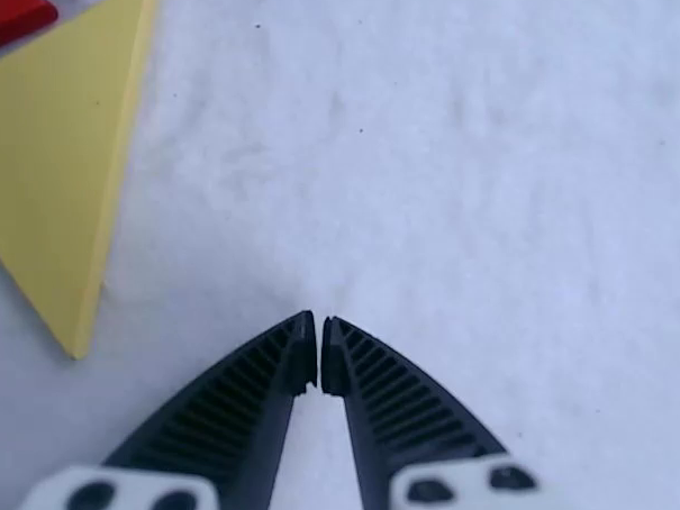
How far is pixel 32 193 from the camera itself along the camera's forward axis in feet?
0.40

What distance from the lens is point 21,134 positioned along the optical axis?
0.12 m

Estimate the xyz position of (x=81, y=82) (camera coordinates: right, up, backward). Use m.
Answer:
(-0.064, 0.043, -0.127)

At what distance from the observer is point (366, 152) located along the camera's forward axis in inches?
5.69

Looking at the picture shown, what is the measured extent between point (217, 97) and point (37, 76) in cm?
4.2

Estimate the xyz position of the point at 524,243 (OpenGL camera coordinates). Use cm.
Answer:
(5.5, 0.4, -15.0)

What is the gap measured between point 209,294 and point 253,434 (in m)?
0.05

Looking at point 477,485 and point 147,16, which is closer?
point 477,485

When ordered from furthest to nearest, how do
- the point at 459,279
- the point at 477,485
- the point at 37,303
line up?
the point at 459,279 → the point at 37,303 → the point at 477,485

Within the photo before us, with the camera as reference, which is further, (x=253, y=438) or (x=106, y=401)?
(x=106, y=401)

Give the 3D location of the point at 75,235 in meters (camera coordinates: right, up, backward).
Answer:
(-0.063, 0.005, -0.122)

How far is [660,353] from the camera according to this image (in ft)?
0.51

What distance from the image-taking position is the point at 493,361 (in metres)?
0.15

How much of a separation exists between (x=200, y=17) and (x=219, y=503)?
0.400 ft

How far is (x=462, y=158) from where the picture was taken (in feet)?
0.49

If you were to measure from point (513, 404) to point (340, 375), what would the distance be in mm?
63

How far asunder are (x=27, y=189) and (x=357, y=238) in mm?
82

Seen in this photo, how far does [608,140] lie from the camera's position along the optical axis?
157mm

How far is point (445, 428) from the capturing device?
8.8 centimetres

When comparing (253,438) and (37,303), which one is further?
(37,303)

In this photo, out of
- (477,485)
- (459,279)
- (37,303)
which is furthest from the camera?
(459,279)

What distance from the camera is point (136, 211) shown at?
0.438 feet

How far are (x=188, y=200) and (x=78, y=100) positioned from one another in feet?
0.11
